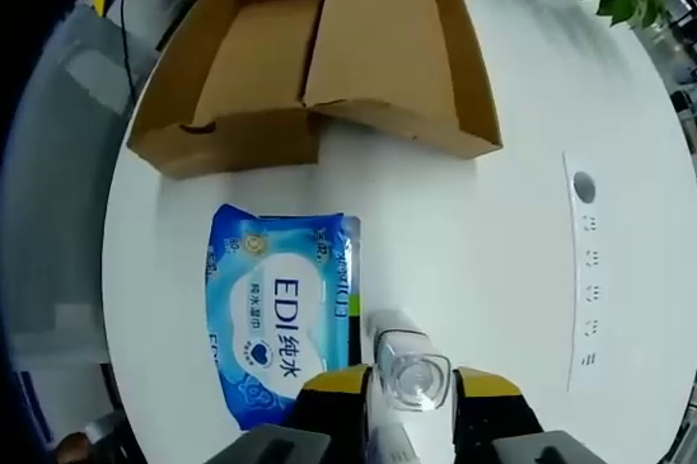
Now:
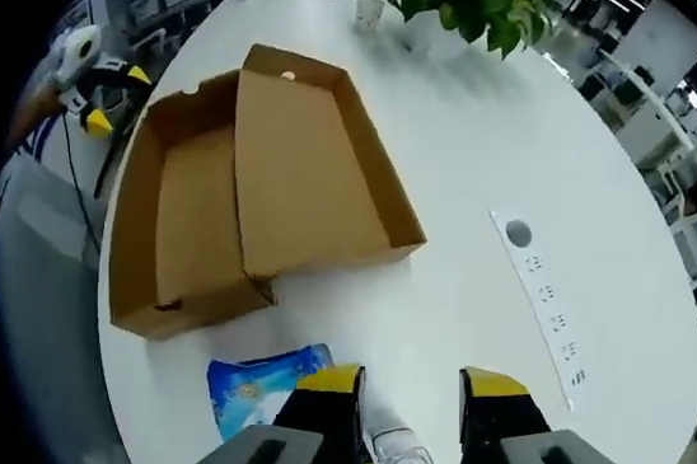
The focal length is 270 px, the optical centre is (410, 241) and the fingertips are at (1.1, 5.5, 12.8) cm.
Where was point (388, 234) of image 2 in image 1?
[460, 119]
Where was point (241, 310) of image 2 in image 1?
[274, 161]
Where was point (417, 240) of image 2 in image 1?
[492, 138]
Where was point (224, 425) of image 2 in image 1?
[213, 284]
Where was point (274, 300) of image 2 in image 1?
[316, 154]
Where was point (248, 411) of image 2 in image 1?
[246, 269]
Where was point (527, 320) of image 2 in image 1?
[564, 276]
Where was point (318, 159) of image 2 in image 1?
[409, 36]
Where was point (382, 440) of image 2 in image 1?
[390, 336]
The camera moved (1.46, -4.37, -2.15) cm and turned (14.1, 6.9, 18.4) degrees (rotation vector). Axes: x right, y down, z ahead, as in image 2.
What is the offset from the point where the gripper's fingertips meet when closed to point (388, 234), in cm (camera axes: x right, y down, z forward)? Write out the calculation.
Same point in image 1: (460, 119)
Lens distortion: too large to triangulate
Estimated depth ≈ 28.2 cm
Right of the camera = (x - centre x) × depth / focal length = (388 - 410) × 28.2 / 270 = -2.3 cm
Down from the camera = (y - centre y) × depth / focal length = (234 - 241) × 28.2 / 270 = -0.7 cm
From the fingertips = (right, down, depth) - fingertips = (-2.3, -0.7, 28.2) - (1.1, 5.5, 12.8) = (-3.4, -6.2, 15.4) cm
Is that point where the fingertips would close? no
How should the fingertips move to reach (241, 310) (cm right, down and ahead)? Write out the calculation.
Same point in image 1: (274, 161)
Lens distortion: too large to triangulate
Estimated depth ≈ 20.8 cm
Right of the camera ≈ -15.7 cm
Down from the camera ≈ 6.4 cm
From the fingertips = (right, down, depth) - fingertips = (-15.7, 6.4, 20.8) - (1.1, 5.5, 12.8) = (-16.8, 0.9, 8.0) cm
Is that point where the fingertips would close? no
